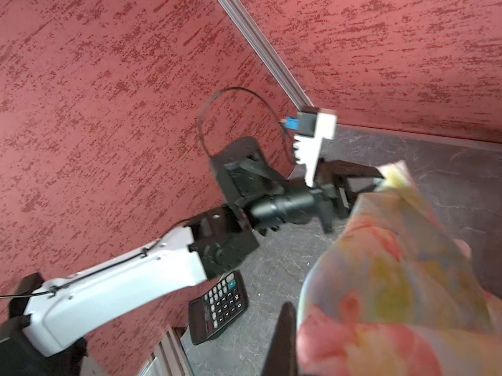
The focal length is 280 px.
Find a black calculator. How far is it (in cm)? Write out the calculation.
Location: (218, 306)
Edges: (189, 329), (245, 288)
Span in pixels = sqrt((245 - 189)**2 + (329 - 288)**2) = 69 px
Real span ~ 16.1 cm
Depth = focal length * real span / span in pixels = 280 * 16.1 / 69 = 65.3 cm
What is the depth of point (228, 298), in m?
0.706
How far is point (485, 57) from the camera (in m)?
0.444
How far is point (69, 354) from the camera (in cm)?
33.8
